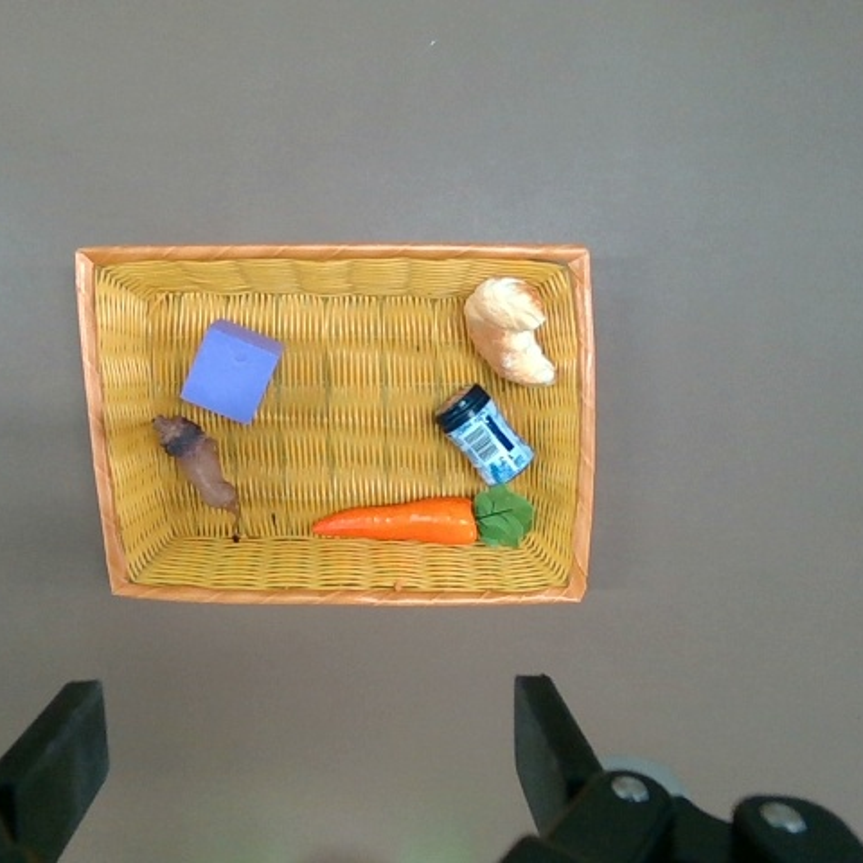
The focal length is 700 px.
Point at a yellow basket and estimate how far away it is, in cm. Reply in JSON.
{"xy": [344, 435], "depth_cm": 60.9}
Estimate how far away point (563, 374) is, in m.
0.55
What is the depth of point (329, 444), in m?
0.61
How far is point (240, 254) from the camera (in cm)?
52.2
